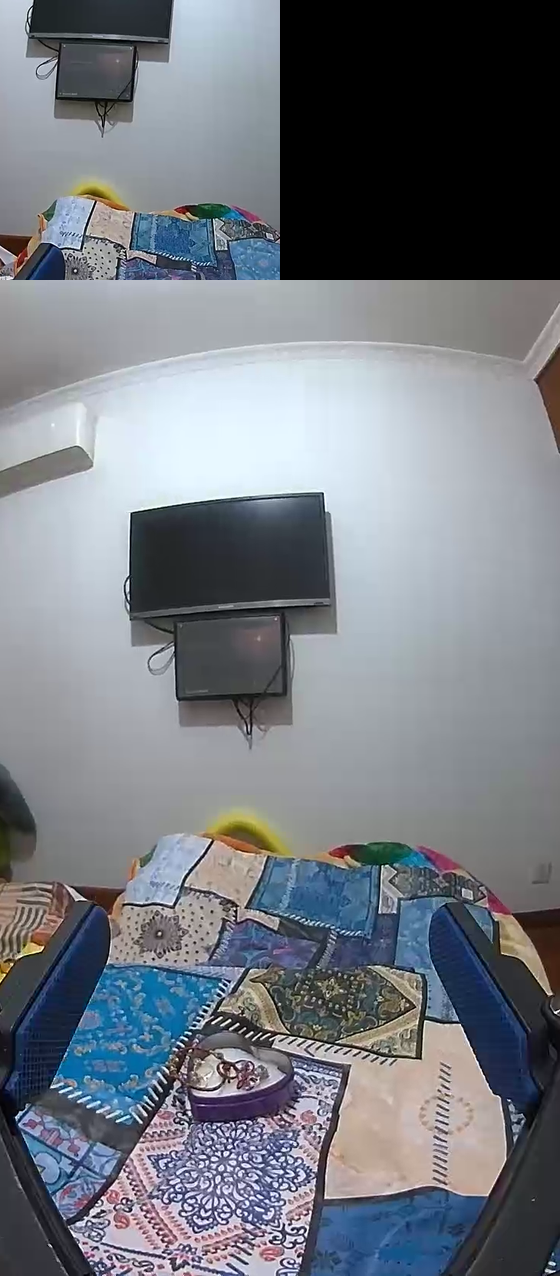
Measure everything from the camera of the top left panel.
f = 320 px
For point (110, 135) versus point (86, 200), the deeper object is point (110, 135).
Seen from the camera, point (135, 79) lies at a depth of 1.64 m.
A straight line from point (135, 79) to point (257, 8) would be 0.82 m long.
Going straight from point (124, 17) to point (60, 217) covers 1.07 m.
